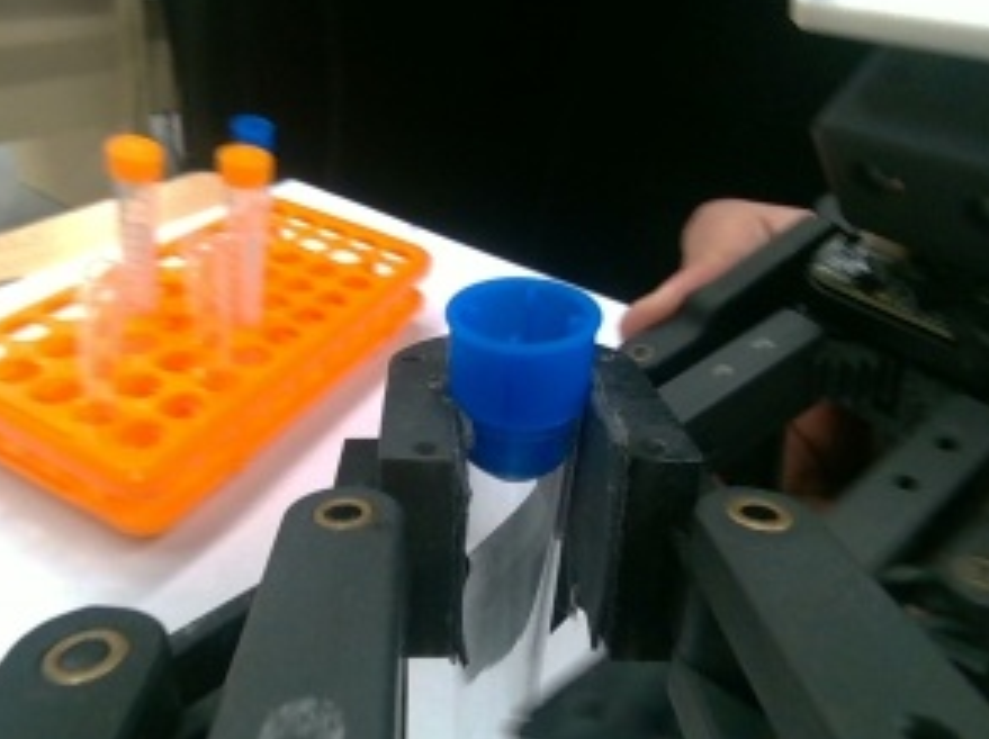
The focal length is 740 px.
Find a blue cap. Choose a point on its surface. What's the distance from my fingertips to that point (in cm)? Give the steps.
Where the fingertips would meet: at (496, 404), depth ≈ 11.2 cm
Blue cap: at (508, 382), depth ≈ 8.6 cm
Forward = object depth − fingertip depth = 8.6 − 11.2 = -2.6 cm
Right of the fingertips ≈ -0.1 cm
Down from the fingertips ≈ -0.3 cm
Straight-line distance = √(forward² + right² + down²) = √((-2.6)² + (-0.1)² + (-0.3)²) = 2.6 cm
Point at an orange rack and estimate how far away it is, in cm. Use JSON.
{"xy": [129, 457], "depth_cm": 26.9}
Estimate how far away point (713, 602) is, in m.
0.07
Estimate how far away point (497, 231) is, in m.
1.23
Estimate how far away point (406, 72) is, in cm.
122.6
